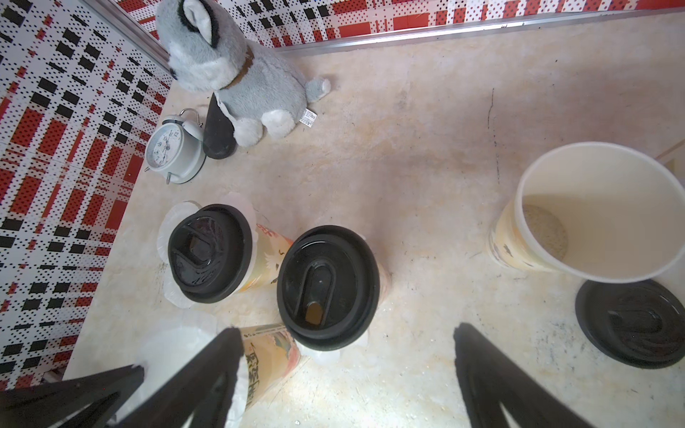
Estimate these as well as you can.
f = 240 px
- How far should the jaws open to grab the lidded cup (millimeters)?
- Around 82 millimetres across.
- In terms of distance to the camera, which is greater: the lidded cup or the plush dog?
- The plush dog, by depth.
